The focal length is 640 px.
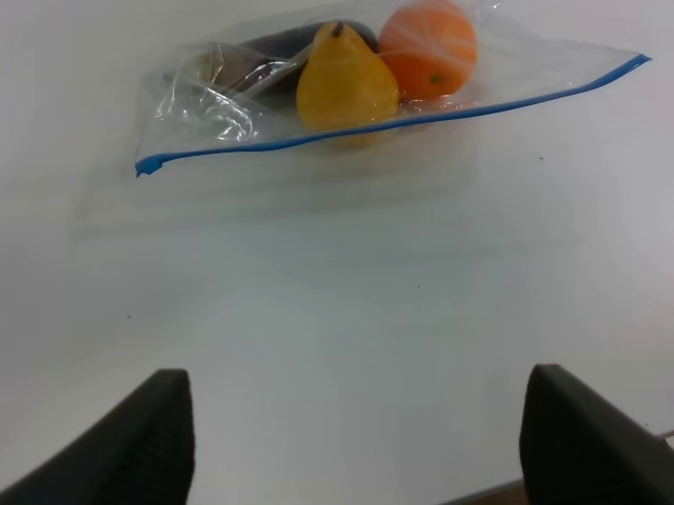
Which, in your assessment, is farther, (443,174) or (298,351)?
(443,174)

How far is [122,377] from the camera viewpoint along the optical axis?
0.379 m

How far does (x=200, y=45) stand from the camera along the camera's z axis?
1.790 feet

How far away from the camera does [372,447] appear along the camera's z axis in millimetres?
363

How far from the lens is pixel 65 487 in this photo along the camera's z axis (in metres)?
0.081

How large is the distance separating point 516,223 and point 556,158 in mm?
78

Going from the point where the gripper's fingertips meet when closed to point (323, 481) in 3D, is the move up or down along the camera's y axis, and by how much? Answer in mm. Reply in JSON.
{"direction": "down", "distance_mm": 93}

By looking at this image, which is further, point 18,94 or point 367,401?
point 18,94

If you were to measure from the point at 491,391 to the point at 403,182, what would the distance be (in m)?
0.172

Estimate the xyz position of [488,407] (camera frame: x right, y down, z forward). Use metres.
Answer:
(0.086, 0.090, 0.382)

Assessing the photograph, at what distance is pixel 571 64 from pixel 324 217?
0.897 ft

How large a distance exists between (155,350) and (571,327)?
264mm

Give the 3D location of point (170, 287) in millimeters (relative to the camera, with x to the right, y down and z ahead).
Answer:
(-113, 20, 417)

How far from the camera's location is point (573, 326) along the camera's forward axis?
1.371 feet

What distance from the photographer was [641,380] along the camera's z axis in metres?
0.399

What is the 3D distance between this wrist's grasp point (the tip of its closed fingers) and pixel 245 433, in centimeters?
25.7

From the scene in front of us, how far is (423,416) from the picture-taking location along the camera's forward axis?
37.6 cm

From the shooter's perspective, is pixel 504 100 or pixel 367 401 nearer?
pixel 367 401

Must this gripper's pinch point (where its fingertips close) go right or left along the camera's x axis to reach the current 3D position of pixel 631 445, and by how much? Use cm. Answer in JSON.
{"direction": "right", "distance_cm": 3.7}

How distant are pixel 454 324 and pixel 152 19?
38.9 centimetres

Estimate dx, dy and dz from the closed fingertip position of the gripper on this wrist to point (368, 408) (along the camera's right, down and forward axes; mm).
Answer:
(11, 60, 253)

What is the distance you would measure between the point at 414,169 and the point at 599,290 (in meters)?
0.158

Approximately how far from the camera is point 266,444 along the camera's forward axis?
0.361m

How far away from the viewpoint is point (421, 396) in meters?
0.383

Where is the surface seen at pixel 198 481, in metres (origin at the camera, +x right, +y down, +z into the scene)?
(-0.078, 0.122, 0.348)
